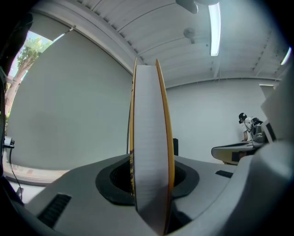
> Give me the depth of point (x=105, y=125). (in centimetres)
About 92.8 centimetres from the camera.
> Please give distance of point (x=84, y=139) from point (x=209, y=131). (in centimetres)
Close to 248.6 centimetres.
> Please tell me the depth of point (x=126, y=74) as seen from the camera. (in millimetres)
Estimated at 1380 millimetres.
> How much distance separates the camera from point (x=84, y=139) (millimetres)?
It's about 658 millimetres away.
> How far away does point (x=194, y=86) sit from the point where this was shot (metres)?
About 1.854 metres from the camera.
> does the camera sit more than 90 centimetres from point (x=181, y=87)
yes
